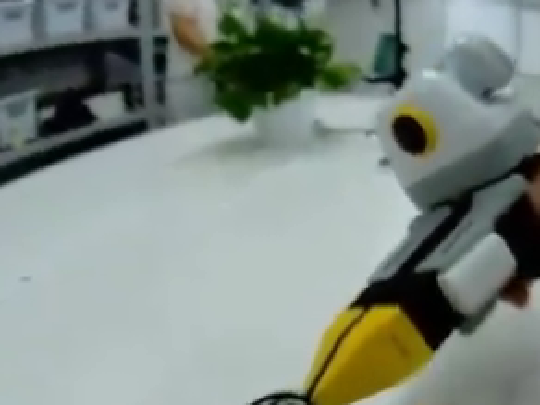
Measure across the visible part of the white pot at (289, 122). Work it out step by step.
True size ≈ 13.7 cm
Edge pixels: (254, 120), (315, 120)
Size in pixels = 315 − 254 = 61 px
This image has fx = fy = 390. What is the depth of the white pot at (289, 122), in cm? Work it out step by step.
Depth = focal length × true size ÷ size in pixels = 390 × 13.7 ÷ 61 = 87.6 cm
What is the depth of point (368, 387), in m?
0.14
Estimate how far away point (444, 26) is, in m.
4.55
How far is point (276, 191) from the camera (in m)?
0.58
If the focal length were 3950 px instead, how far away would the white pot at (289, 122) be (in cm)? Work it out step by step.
Depth = focal length × true size ÷ size in pixels = 3950 × 13.7 ÷ 61 = 887.1 cm
